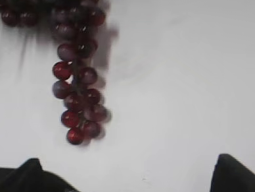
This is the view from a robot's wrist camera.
| the grape @ (75, 68) camera range | 11.7in |
| the grape @ (75, 68) offset left or right | Left: 1.8in |
